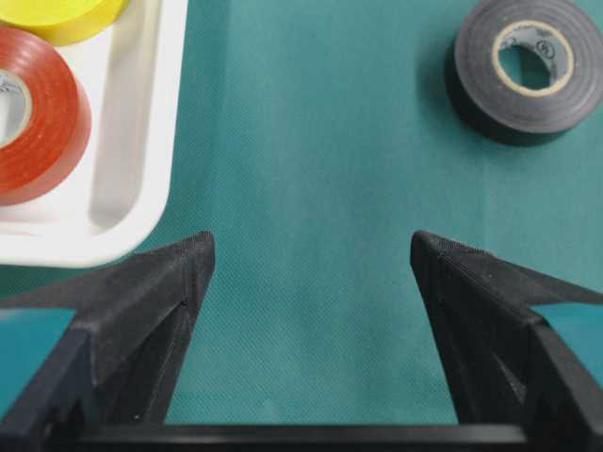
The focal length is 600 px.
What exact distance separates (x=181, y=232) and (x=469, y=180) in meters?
0.131

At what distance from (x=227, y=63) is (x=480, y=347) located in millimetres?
192

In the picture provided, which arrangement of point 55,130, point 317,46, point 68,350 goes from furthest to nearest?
point 317,46 > point 55,130 > point 68,350

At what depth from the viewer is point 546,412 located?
9.1cm

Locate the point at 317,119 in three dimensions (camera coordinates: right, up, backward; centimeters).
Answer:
(1.2, 4.7, -27.5)

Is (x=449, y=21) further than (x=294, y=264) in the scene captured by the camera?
Yes

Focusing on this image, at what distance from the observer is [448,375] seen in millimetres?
138

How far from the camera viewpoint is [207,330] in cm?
25.1

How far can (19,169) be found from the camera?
9.67 inches

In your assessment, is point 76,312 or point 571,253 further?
point 571,253

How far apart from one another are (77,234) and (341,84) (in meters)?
0.137

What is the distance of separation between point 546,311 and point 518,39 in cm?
21.8

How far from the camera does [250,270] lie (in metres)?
0.258

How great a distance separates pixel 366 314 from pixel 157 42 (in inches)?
5.55

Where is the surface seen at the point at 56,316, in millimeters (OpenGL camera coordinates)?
(-37, -15, -95)

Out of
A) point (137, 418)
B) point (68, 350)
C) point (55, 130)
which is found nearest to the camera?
point (68, 350)

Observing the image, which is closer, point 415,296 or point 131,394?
point 131,394

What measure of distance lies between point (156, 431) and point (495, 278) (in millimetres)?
73

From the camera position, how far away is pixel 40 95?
0.252 meters

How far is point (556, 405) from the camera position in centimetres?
8.8

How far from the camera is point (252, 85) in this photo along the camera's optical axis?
0.278 m

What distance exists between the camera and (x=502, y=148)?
276 millimetres

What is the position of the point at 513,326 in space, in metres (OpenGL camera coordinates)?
(0.038, -0.018, -0.103)
